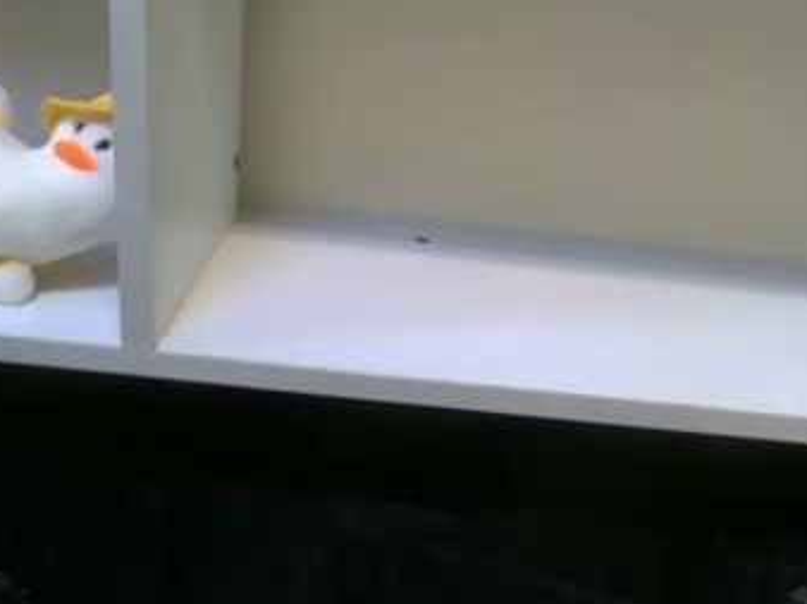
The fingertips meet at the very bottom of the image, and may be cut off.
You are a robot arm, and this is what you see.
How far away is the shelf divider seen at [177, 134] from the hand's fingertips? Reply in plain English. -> The separation between the fingertips and the shelf divider seen at [177, 134] measures 25.1 cm.
